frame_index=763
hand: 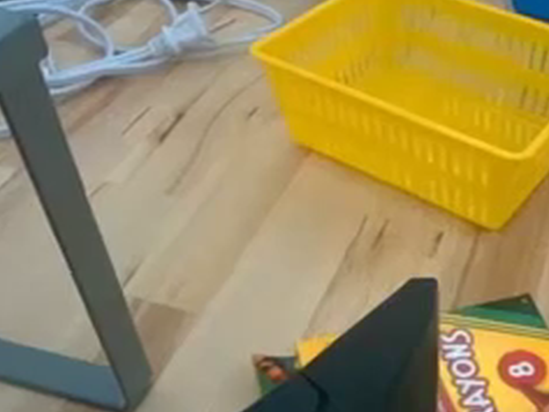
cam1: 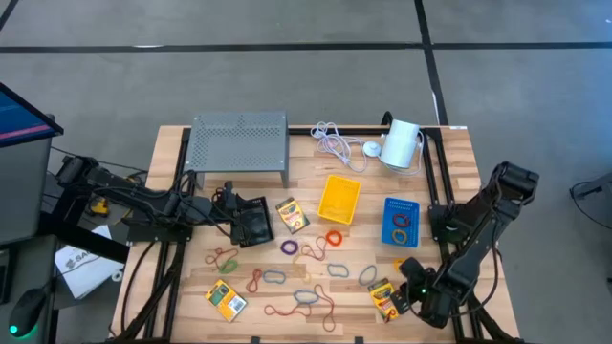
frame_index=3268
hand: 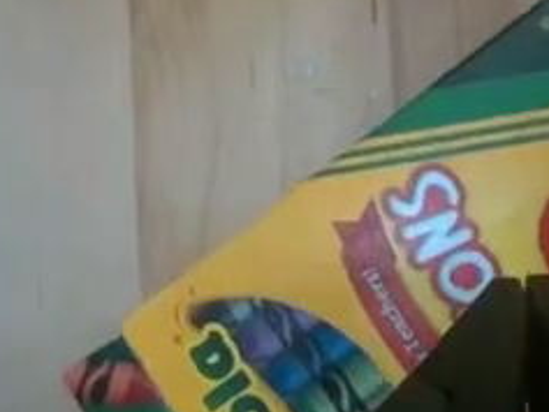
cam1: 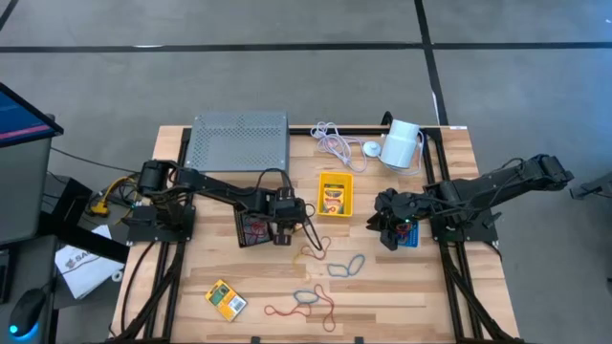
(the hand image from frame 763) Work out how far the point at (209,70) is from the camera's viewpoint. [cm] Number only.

47.1

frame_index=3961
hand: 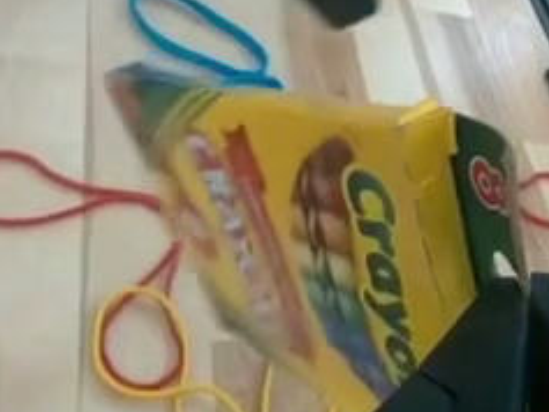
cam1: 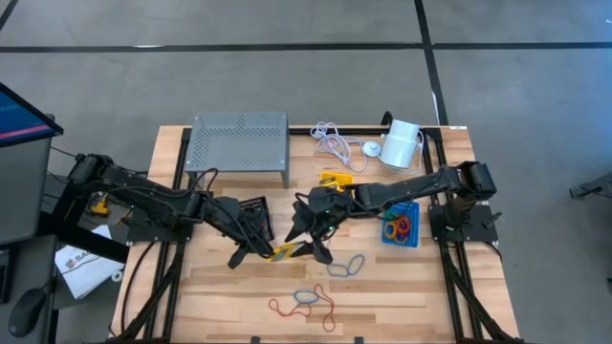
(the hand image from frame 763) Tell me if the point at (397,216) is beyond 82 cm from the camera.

No

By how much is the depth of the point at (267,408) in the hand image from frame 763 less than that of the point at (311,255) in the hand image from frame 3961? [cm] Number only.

7.0

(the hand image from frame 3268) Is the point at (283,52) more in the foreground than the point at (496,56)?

No

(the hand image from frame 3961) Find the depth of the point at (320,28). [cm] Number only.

41.2

